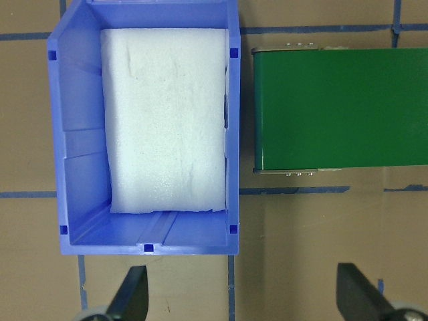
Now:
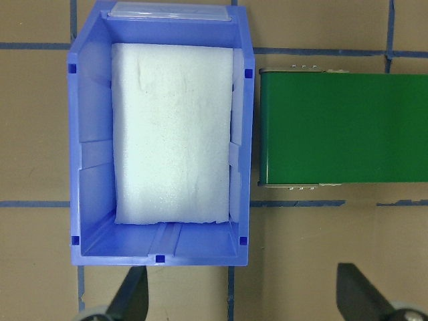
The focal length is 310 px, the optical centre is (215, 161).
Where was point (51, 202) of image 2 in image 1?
[50, 193]
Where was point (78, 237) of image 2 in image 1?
[66, 227]
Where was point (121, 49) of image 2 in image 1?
[110, 34]
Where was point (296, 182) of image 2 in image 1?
[293, 168]
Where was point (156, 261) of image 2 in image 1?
[145, 250]
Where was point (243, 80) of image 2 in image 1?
[229, 61]
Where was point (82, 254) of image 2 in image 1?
[71, 243]
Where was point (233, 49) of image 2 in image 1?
[225, 30]
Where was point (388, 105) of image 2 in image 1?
[393, 83]
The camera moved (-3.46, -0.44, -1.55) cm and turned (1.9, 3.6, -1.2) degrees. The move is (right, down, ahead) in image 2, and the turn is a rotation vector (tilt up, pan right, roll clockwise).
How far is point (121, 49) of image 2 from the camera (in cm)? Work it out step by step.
Match in image 1: (110, 34)
Lens distortion: small
Without the rotation = (110, 34) rotated by (-1.9, -3.6, 1.2) degrees = (92, 41)
Shift in x = 92 − 121 = -29 px
Pixels from centre = 92 − 215 = -123 px
Depth = (focal length × move right − pixels from centre × move ahead) / shift = (310 × (-3.46) − (-123) × (-1.55)) / (-29) = (-1072.6 − 190.65) / (-29) = -1263.25 / (-29) = 43.6 cm
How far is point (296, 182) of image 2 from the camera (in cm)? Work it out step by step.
Match in image 1: (293, 168)
Lens distortion: small
Without the rotation = (293, 168) rotated by (-1.9, -3.6, 1.2) degrees = (272, 180)
Shift in x = 272 − 296 = -24 px
Pixels from centre = 272 − 215 = 57 px
Depth = (focal length × move right − pixels from centre × move ahead) / shift = (310 × (-3.46) − 57 × (-1.55)) / (-24) = (-1072.6 − (-88.35)) / (-24) = -984.25 / (-24) = 41.0 cm
